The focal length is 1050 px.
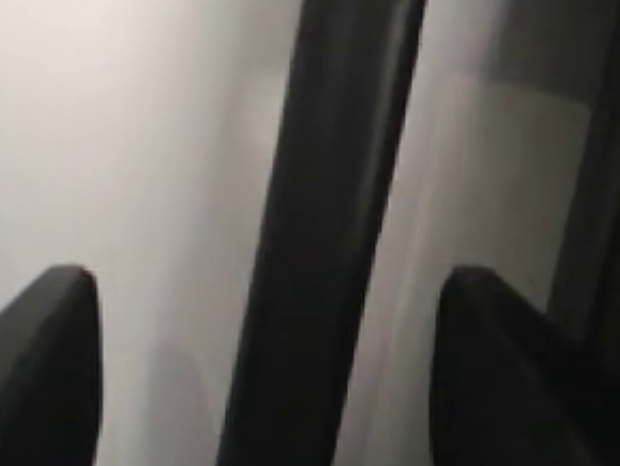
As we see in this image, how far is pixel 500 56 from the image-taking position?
6.21 inches

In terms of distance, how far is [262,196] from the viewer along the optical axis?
167 mm

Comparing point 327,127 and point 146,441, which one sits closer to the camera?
point 327,127

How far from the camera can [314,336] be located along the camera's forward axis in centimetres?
12.8

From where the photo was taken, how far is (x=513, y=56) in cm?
15.8

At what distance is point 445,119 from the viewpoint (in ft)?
0.527

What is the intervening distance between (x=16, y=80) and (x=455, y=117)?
6.9 centimetres

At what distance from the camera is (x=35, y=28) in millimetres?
162

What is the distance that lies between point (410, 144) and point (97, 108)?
5.0 centimetres

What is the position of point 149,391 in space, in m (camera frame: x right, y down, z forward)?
(-0.027, 0.026, 0.178)

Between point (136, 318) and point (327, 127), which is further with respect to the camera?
point (136, 318)

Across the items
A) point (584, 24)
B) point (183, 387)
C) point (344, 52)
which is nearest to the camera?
point (344, 52)

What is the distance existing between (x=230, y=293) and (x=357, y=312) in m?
0.047

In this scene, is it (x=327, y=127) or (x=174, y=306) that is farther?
(x=174, y=306)

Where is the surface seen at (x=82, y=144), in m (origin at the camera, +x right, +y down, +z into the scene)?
(-0.036, -0.014, 0.167)

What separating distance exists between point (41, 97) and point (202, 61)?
27mm

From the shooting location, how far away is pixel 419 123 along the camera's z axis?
0.161m

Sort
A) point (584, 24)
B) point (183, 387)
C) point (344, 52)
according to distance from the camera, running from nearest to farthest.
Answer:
point (344, 52) < point (584, 24) < point (183, 387)

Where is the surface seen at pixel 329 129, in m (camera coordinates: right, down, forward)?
(0.002, -0.012, 0.121)

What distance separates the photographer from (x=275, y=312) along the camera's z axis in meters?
0.128

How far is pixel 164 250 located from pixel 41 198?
0.022 metres

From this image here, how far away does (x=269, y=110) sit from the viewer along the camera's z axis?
0.164 meters
